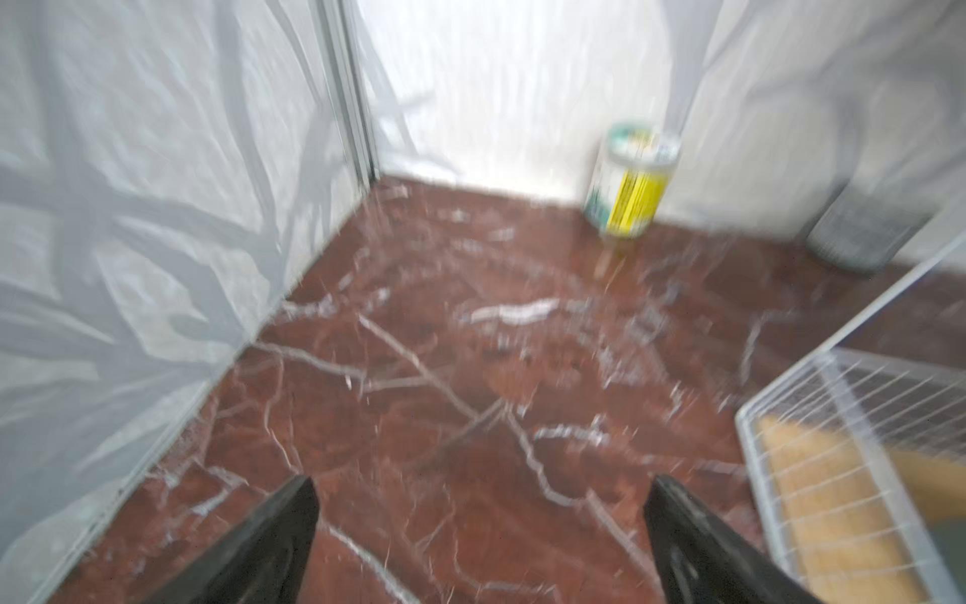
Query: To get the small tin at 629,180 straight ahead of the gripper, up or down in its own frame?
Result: up
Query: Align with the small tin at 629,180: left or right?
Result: right
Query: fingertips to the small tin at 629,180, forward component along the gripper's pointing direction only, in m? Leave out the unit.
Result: 0.312
